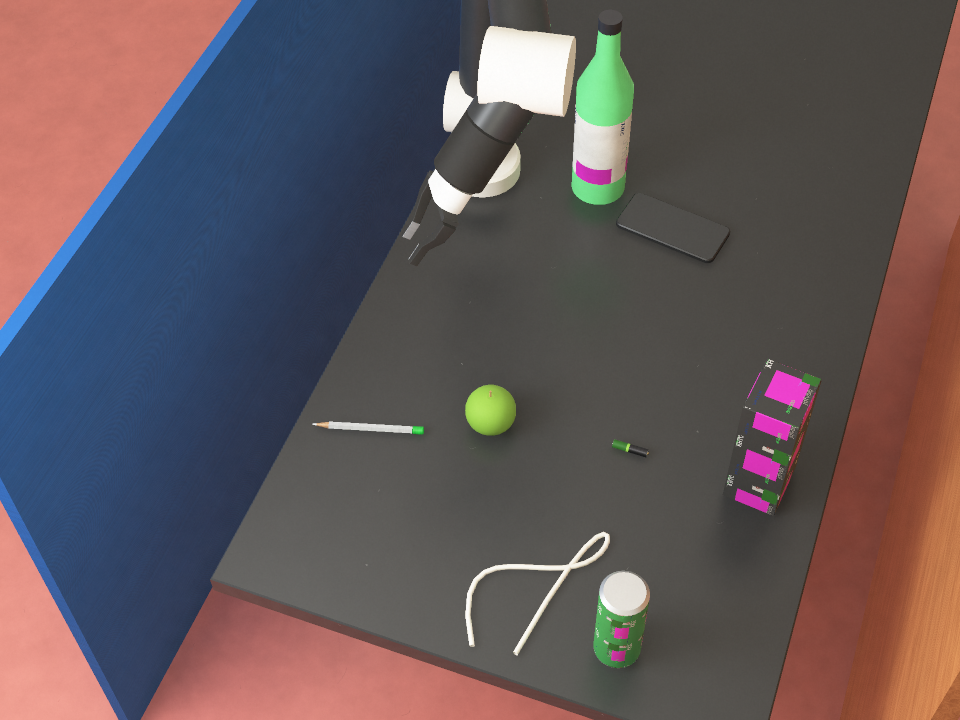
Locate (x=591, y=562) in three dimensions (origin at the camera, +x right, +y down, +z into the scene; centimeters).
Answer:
(13.0, 23.6, 165.2)

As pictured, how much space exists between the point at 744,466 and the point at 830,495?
2.805 ft

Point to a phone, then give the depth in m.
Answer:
(673, 227), 1.962 m

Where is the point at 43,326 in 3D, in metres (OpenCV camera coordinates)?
(-0.498, -0.038, 1.615)

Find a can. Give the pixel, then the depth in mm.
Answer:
(621, 618), 1475 mm

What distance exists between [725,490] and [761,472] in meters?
0.07

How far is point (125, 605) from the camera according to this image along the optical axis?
80.23 inches

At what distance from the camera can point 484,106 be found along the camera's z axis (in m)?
1.49

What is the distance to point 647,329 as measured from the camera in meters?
1.86

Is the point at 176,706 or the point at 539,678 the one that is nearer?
the point at 539,678

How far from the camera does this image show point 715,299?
189.4 cm

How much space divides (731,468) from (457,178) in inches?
18.63

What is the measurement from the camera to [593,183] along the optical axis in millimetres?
1970

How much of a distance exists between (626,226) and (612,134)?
0.453 ft

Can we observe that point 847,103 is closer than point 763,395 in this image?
No

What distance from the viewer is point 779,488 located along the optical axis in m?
1.64

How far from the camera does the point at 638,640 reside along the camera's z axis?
1532 mm

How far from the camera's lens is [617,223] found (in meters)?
1.97

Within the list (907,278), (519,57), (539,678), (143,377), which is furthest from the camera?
(907,278)
